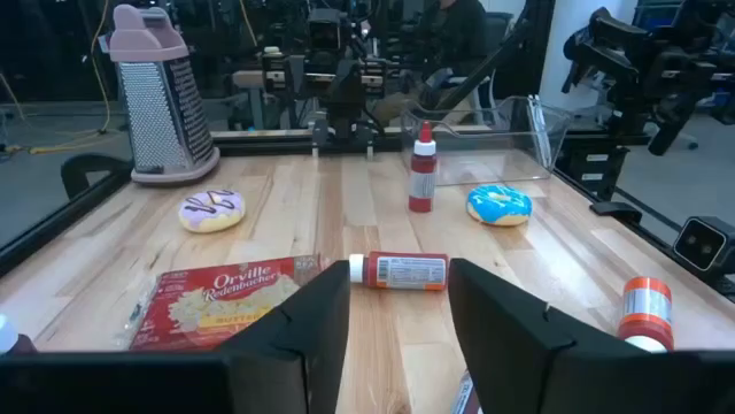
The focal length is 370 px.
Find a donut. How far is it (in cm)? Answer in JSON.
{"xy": [498, 206], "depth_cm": 47.4}
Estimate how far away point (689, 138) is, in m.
3.75
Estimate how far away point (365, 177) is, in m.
0.63
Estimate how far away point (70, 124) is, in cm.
371.9
